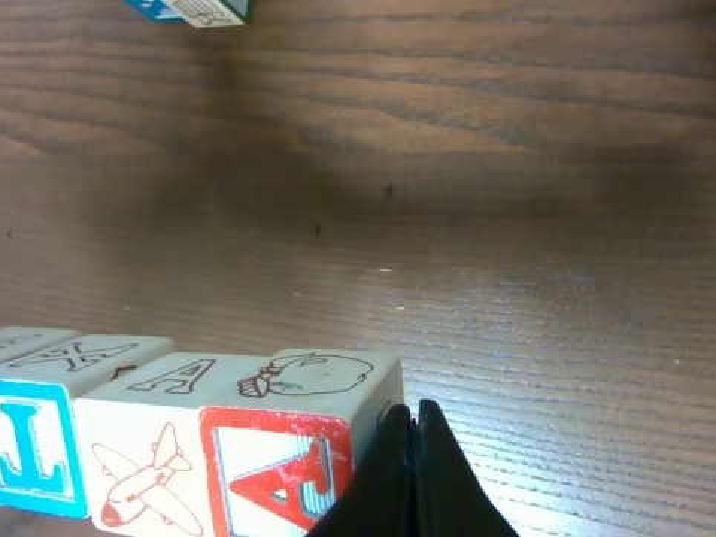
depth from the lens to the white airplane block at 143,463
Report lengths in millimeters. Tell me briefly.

About 92 mm from the camera.

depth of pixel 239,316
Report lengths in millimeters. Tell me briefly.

About 236 mm from the camera.

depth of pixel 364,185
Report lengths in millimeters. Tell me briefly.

About 216 mm from the camera.

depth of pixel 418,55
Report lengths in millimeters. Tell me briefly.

About 210 mm from the camera.

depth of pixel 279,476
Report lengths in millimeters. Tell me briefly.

About 82 mm from the camera.

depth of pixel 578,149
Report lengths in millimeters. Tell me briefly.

About 182 mm from the camera.

